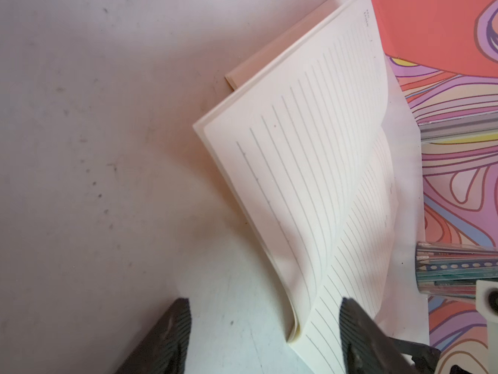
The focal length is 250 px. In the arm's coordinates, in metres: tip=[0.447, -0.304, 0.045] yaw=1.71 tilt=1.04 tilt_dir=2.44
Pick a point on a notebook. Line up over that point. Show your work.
Notebook: at (294, 138)
Where the gripper would land: (217, 299)
Offset right in the picture ≈ 0.016 m
Offset up in the picture ≈ 0.066 m
Picture right, in the arm's axes = (cos(yaw), sin(yaw)) = (cos(1.71), sin(1.71)) = (-0.139, 0.990)
Picture up, in the arm's axes = (-sin(yaw), cos(yaw)) = (-0.990, -0.139)
Move = offset right · picture right + offset up · picture up = 0.016 · (-0.139, 0.990) + 0.066 · (-0.990, -0.139) = (-0.068, 0.007) m
New position = tip + move = (0.447, -0.304) + (-0.068, 0.007) = (0.379, -0.297) m
Length of the move = √((-0.068)² + 0.007²) = 0.068 m
Lined up before the move (within 0.02 m)? 0.068 ≥ 0.02, so no
